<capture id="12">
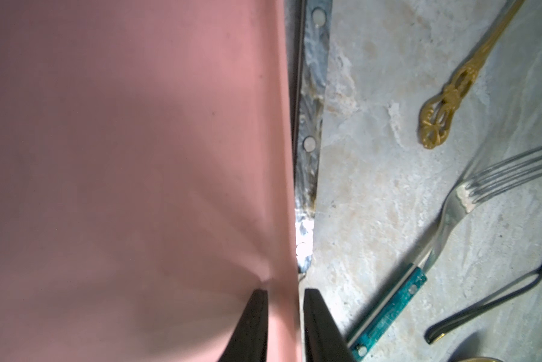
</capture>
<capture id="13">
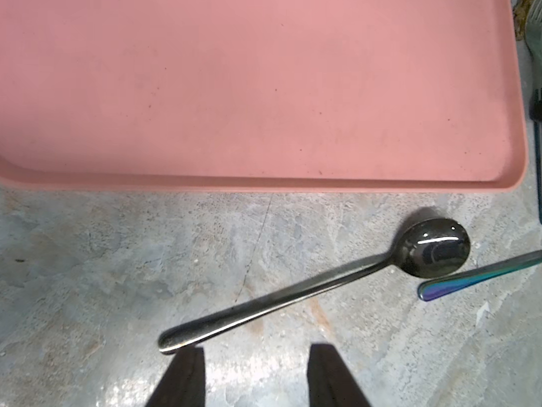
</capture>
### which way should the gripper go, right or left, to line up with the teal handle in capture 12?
Right.

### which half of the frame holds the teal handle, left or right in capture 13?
Right.

